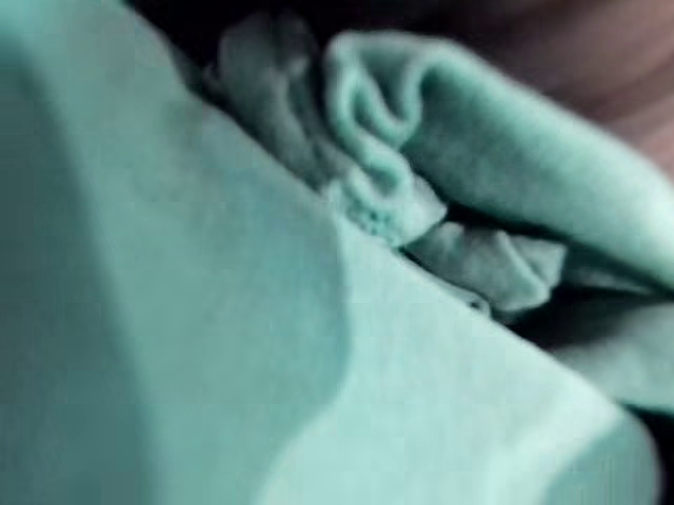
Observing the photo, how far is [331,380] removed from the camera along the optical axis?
4.7 cm

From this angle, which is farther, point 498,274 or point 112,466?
point 498,274

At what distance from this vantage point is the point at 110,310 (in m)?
0.043

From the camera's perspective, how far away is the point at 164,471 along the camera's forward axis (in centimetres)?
3.6

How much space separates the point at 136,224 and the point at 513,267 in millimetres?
72

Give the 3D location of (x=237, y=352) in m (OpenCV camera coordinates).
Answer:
(-0.015, 0.012, 0.044)

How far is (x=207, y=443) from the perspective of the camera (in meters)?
0.038

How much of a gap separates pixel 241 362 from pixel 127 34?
66mm

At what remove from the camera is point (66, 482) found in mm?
35

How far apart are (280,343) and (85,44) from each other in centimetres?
6.2

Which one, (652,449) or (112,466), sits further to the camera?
(652,449)

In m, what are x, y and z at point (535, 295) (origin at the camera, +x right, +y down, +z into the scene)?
(0.041, 0.007, 0.069)

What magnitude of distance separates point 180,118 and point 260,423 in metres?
0.055

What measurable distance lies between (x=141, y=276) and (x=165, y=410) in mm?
19

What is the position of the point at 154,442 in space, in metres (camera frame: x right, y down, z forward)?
(-0.022, 0.021, 0.037)

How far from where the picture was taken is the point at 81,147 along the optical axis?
5.1 centimetres

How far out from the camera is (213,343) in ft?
0.144

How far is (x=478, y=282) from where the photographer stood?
0.236 feet

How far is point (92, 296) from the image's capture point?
0.044 metres

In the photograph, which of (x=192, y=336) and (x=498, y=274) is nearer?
(x=192, y=336)

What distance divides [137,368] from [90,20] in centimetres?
6.2
